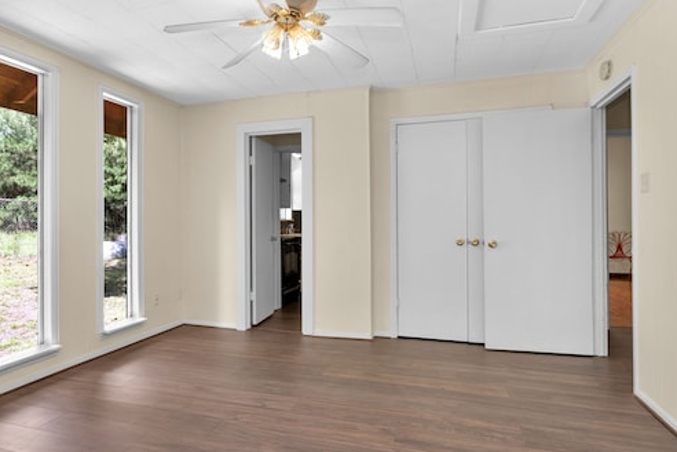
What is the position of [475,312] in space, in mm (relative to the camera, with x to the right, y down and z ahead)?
(1240, 789, 4053)

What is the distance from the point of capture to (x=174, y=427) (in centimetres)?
224

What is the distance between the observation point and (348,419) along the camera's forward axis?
241 centimetres

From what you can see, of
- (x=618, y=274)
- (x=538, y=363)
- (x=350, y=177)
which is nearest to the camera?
(x=538, y=363)

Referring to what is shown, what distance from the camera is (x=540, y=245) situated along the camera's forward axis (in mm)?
3795

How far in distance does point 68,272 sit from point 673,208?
389cm

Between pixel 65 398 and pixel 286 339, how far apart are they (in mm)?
1937

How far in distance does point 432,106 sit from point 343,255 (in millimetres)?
1644

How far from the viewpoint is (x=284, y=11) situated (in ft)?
7.73

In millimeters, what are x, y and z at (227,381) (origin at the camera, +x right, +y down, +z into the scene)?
(-785, 1089, 2950)

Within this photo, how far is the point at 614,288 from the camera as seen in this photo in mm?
6998

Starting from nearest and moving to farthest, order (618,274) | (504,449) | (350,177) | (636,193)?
1. (504,449)
2. (636,193)
3. (350,177)
4. (618,274)

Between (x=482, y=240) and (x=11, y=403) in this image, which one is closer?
(x=11, y=403)

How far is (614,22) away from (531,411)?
2493 millimetres

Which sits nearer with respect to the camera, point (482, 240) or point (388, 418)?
point (388, 418)

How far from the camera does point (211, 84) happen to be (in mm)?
3888

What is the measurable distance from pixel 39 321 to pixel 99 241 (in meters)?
0.75

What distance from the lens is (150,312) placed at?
13.4ft

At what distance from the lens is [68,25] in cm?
263

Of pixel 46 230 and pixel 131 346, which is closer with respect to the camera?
pixel 46 230

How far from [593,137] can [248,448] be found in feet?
11.6

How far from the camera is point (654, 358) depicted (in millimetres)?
2637

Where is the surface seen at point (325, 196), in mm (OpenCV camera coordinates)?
(-141, -292, 4221)
